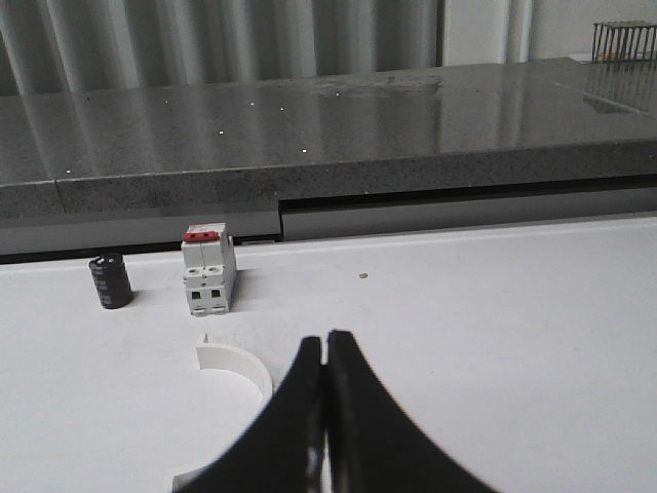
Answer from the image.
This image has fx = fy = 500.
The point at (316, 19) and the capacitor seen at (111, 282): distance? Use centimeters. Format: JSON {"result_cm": 73.6}
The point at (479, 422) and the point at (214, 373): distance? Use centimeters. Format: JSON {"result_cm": 20.1}
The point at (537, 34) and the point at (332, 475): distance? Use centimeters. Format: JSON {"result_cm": 117.1}
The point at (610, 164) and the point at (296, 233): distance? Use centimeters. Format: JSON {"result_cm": 35.7}
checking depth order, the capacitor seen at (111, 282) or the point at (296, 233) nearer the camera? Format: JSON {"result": "capacitor seen at (111, 282)"}
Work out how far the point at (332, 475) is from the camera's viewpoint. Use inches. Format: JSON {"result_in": 3.8}
